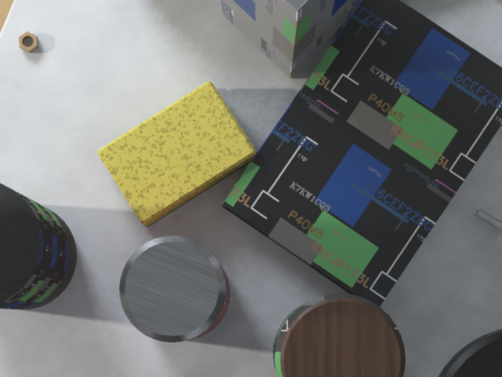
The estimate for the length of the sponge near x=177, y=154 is 9.3 centimetres.
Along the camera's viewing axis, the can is 79.4 centimetres out.
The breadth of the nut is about 1.4 centimetres.
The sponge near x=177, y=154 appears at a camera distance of 89.5 centimetres.
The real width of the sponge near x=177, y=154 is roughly 6.4 centimetres.
